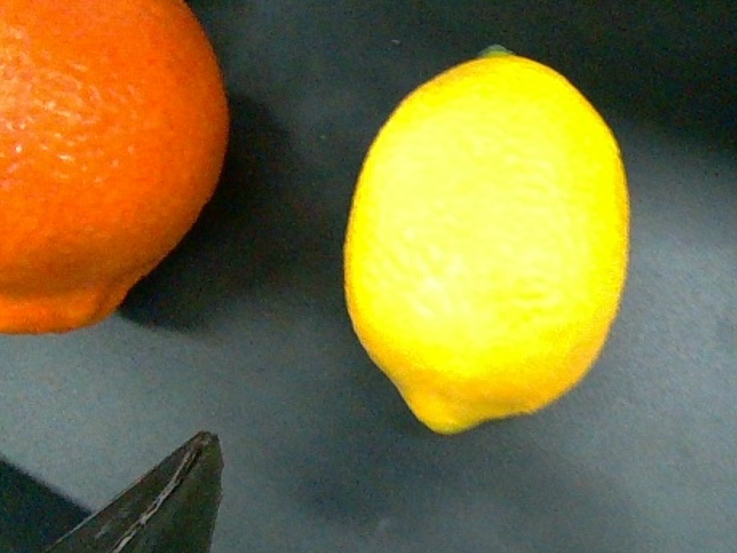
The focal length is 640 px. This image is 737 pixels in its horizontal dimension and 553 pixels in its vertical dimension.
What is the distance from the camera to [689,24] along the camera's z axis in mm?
168

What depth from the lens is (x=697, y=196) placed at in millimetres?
158

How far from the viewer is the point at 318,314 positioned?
0.172 m

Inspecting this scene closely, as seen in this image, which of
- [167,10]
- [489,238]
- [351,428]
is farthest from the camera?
[351,428]

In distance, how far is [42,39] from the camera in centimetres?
12.1

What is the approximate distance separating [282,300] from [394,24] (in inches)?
3.31

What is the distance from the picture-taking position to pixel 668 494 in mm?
145

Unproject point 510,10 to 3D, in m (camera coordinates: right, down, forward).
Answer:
(0.040, -0.074, 0.179)

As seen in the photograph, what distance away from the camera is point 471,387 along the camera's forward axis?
0.111 m

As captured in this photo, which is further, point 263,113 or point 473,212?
point 263,113

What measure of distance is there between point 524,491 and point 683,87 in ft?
0.371

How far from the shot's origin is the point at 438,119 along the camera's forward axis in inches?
4.69

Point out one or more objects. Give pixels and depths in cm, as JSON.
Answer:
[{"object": "bright yellow lemon", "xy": [486, 234], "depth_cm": 10.9}, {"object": "orange", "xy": [48, 114], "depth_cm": 12.0}]

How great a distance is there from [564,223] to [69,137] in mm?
90

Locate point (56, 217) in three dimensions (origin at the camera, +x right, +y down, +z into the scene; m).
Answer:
(-0.057, -0.011, 0.123)

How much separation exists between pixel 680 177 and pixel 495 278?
8.3 cm

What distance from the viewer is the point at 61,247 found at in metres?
0.126

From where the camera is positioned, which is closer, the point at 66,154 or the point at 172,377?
the point at 66,154
